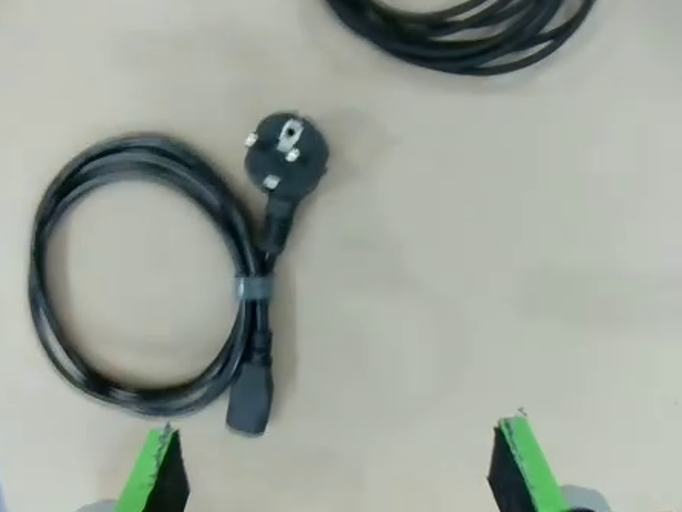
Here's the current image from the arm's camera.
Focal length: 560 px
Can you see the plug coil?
yes

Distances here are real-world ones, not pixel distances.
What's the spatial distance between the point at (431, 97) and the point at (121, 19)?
17.7 cm

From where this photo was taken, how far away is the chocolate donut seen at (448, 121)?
I can't see the chocolate donut here.

